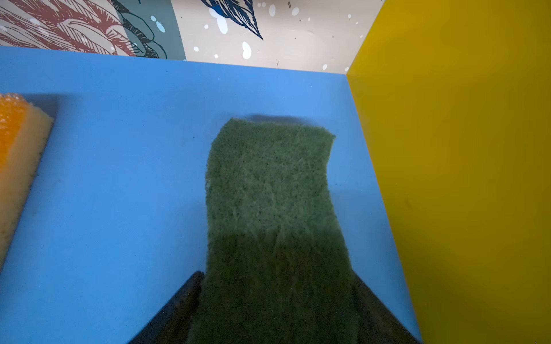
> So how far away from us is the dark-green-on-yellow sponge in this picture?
Approximately 8.2cm.
